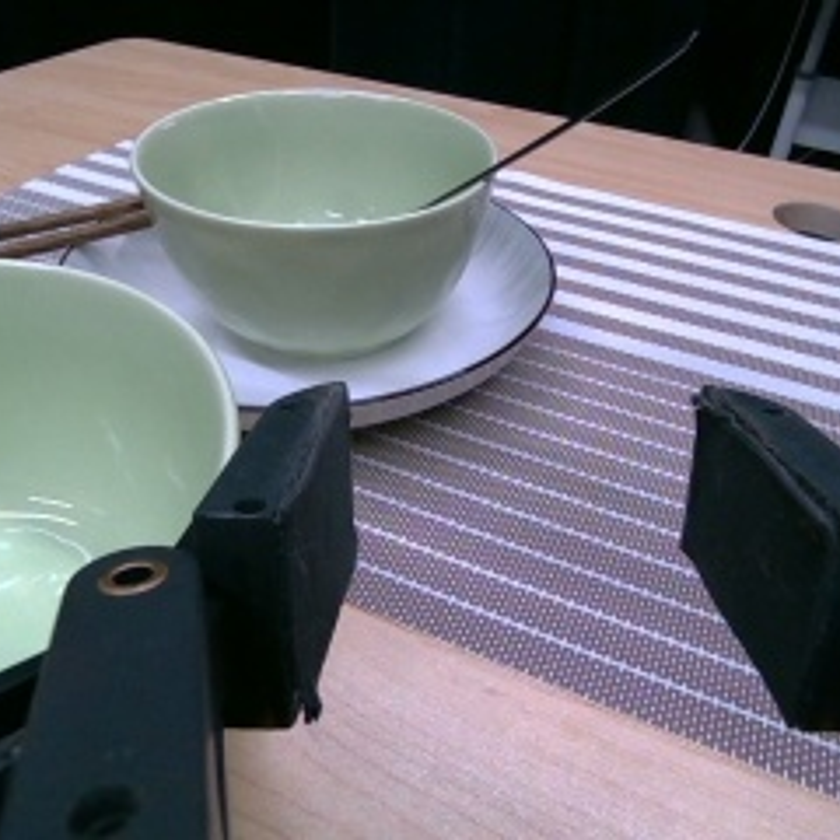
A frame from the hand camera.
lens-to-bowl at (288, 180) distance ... 308 millimeters
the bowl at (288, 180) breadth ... 98 millimeters
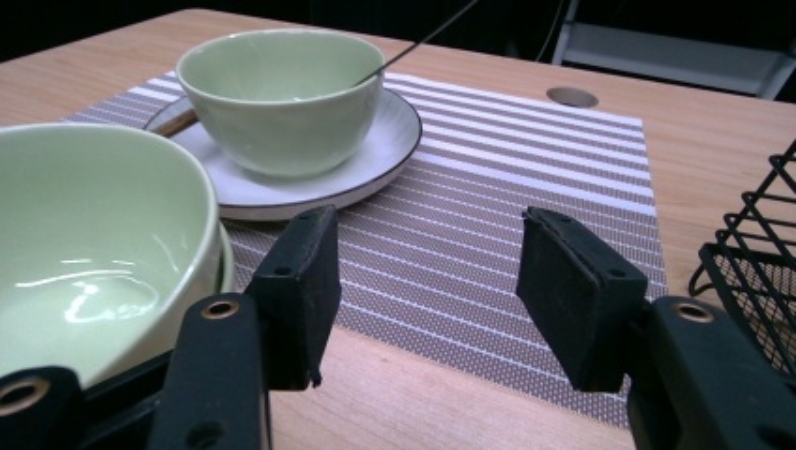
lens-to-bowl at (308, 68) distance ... 295 millimeters
